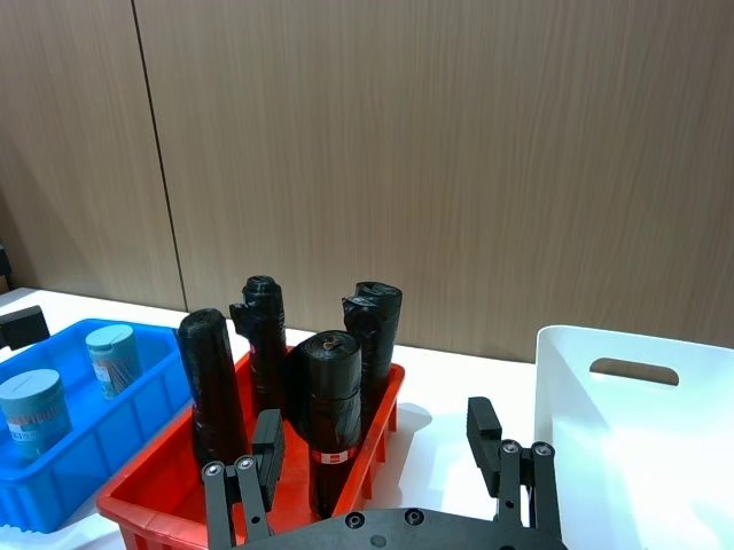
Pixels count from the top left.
1. Can you tell how far the white box at (x=643, y=434) is from the camera (cm)?
46.1 centimetres.
2. From the camera, how far is the surface at (x=609, y=127) (cm)?
48.7 centimetres.
3. Guess how far the surface at (x=92, y=468) is from the lens. In cm, please.
40.3 centimetres.
4. I'm trying to figure out if the surface at (x=92, y=422) or the surface at (x=38, y=76) is closer to the camera. Which?
The surface at (x=92, y=422).
5. Next, the distance between the surface at (x=422, y=526) and the white box at (x=643, y=434). In cm, please.
46.4 centimetres.
6. Please report the distance between the lens and the surface at (x=422, y=526). In cm, please.
10.2 centimetres.
